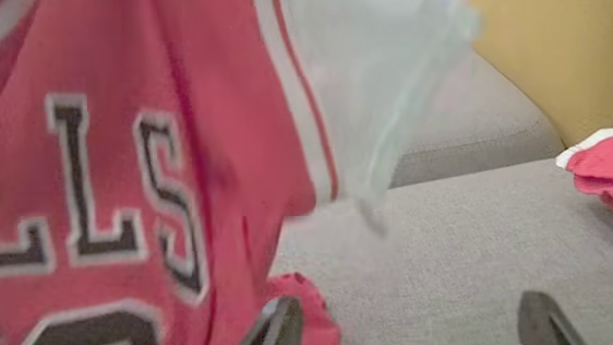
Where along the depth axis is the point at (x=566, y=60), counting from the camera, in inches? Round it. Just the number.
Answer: 25
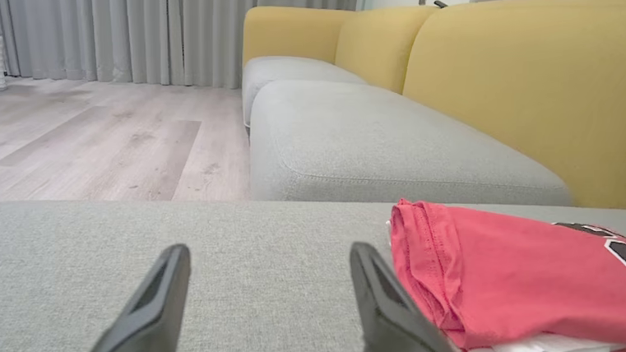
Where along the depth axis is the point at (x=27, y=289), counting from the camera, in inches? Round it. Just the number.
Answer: 10
